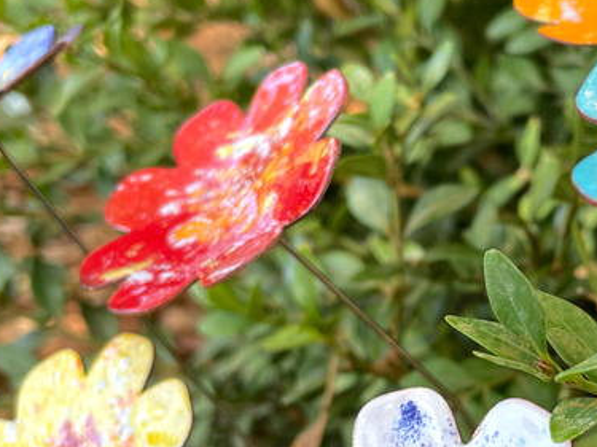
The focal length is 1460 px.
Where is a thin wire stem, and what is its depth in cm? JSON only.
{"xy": [145, 318], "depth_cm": 30.6}
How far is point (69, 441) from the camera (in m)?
0.306
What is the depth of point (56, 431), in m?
0.309
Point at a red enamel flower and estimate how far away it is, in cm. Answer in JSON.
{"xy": [220, 193], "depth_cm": 29.0}
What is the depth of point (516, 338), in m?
0.256
